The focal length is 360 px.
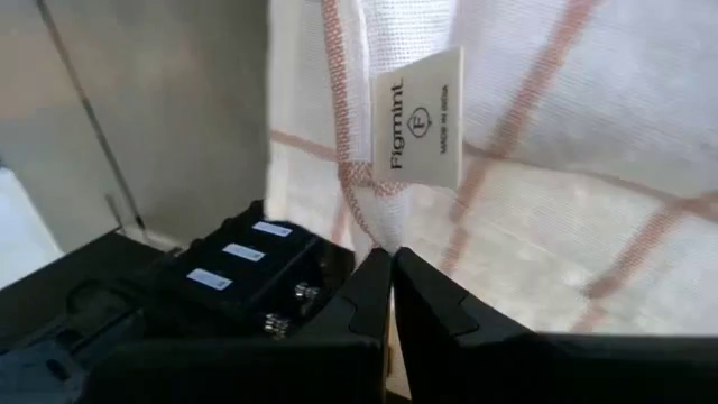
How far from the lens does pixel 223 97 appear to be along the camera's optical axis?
124.5 centimetres

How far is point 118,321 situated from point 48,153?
2441 mm

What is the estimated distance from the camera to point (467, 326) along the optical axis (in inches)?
2.39

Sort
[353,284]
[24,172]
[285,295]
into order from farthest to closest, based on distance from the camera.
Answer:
[24,172]
[285,295]
[353,284]

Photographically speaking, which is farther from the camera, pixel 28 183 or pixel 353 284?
pixel 28 183

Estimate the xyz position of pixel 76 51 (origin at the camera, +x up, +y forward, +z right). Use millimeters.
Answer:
(645, 1521, -1192)

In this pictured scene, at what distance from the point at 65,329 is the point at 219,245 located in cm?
14.1

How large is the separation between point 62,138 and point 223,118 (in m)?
1.30

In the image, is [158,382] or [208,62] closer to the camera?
[158,382]

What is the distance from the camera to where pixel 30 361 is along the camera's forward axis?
0.924 feet

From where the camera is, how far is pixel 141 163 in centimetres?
169.5

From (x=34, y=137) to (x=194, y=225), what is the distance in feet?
4.21

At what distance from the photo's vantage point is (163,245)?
1989 millimetres

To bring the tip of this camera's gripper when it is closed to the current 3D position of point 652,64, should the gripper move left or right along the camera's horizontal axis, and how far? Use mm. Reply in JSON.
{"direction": "right", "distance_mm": 68}

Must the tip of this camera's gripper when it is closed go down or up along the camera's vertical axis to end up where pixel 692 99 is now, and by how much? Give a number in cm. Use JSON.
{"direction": "up", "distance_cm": 4.6}

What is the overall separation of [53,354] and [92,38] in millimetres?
1608

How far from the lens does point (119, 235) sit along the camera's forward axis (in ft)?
7.15

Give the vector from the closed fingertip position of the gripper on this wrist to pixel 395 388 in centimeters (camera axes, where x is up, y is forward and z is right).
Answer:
(-9.6, 11.4, 1.3)

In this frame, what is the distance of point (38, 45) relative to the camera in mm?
1630

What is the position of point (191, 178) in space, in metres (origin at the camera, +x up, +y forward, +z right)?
(0.105, 1.567, -0.723)

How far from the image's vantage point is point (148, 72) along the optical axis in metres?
1.37

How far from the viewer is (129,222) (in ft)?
6.72

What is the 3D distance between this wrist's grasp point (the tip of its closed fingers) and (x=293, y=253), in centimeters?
24.8

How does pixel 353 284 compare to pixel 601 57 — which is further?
pixel 601 57

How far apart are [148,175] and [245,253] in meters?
1.65

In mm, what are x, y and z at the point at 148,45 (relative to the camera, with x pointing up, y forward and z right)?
(572, 1302, -759)

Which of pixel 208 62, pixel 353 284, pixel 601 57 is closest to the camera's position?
pixel 353 284
